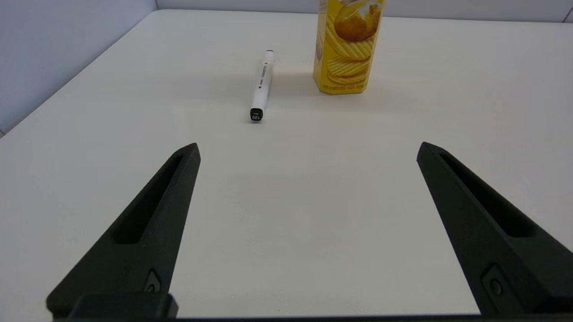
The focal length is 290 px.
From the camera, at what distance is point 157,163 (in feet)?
0.838

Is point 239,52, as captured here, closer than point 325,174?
No

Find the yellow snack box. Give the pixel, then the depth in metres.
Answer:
[347,44], 0.307 metres

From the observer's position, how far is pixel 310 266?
0.613 feet

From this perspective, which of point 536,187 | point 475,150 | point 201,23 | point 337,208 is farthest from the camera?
point 201,23

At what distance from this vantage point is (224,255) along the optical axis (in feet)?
0.628

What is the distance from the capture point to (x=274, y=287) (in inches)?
6.94

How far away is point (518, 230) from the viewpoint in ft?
0.253

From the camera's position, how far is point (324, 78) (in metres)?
0.338

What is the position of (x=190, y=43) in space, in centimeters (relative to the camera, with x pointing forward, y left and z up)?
(45.8, 16.0, 19.5)

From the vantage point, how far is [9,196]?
22.5cm

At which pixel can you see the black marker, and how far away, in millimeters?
(261, 84), 336 millimeters

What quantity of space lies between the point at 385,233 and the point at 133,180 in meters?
0.204

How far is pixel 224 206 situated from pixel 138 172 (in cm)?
8.7

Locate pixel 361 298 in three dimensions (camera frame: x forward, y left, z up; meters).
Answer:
(0.172, -0.043, -0.080)

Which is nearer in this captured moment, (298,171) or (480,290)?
(480,290)

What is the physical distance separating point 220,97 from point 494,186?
11.44 inches

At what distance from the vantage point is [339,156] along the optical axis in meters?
0.268

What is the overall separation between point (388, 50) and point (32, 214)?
0.476 m
